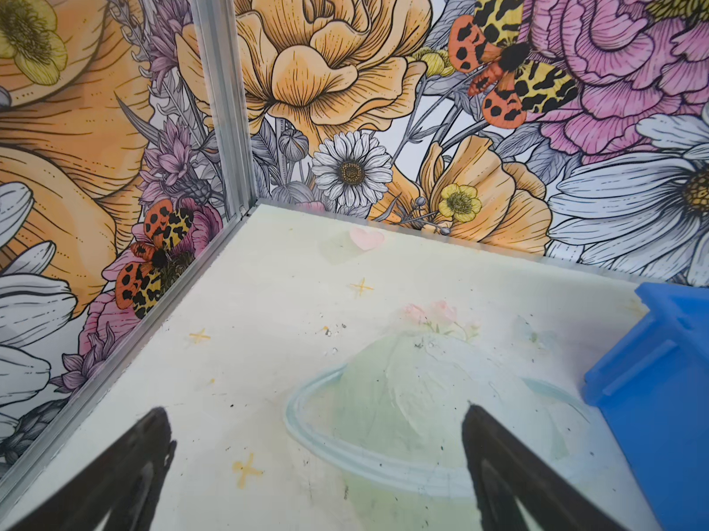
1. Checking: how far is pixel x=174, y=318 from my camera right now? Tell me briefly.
Close to 12.7 inches.
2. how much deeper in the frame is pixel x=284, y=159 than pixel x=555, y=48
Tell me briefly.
Depth difference is 5.8 inches.
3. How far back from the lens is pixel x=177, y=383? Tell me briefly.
Pixel x=177, y=383 sits about 10.7 inches away.
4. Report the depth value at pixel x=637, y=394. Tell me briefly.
Around 10.6 inches.
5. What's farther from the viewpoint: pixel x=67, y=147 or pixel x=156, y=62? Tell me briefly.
Pixel x=156, y=62 is the more distant one.
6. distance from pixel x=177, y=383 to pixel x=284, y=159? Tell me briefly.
~13.8 inches
